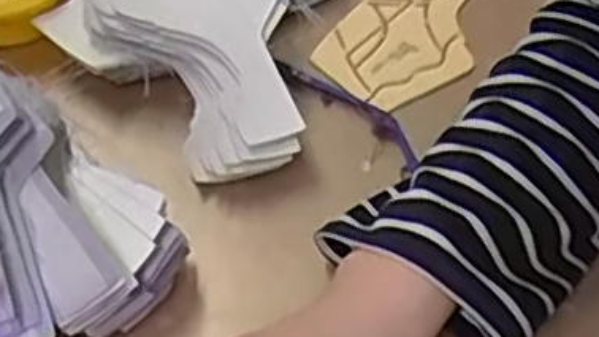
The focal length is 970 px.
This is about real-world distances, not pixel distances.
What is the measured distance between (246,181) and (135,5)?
0.377 feet

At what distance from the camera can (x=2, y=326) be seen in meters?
0.355

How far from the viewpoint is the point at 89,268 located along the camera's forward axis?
1.266 ft

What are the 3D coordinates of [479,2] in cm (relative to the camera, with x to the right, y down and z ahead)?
(10.9, -10.1, 59.5)

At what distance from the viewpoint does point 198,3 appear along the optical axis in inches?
20.33

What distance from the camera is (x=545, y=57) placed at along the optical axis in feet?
1.460

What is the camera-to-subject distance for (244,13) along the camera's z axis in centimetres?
51.2

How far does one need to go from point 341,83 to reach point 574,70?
0.143m

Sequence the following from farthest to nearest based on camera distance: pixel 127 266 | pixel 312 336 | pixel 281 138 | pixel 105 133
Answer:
pixel 105 133 > pixel 281 138 > pixel 127 266 > pixel 312 336

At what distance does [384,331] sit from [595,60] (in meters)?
0.162

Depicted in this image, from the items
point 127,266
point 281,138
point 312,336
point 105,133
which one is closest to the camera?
point 312,336

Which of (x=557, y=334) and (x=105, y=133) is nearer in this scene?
(x=557, y=334)

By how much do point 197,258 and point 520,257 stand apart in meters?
0.145

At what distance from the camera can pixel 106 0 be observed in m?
0.513

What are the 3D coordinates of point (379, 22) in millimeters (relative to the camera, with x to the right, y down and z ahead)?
(47, -87, 579)

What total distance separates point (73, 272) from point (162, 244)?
0.044 m

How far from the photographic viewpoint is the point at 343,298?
1.251 ft

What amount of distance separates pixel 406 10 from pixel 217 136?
0.567 feet

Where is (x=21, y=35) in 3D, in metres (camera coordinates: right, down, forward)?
(-0.161, -0.077, 0.549)

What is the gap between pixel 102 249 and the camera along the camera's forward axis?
399 millimetres

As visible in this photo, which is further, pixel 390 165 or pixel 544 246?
pixel 390 165

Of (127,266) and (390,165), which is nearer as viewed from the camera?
(127,266)

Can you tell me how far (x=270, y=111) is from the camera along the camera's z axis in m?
0.475
